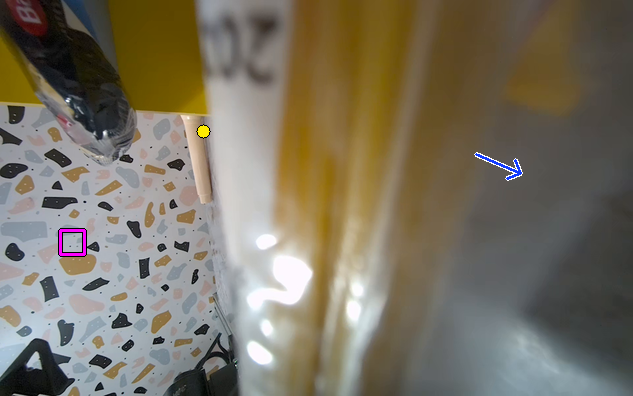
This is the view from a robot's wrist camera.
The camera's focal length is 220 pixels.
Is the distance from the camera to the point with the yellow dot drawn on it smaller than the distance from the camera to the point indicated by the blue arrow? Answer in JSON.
{"value": false}
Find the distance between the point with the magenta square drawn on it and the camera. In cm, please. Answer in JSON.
{"value_cm": 55.3}
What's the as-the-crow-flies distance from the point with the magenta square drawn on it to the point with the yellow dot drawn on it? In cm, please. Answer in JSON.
{"value_cm": 43.0}
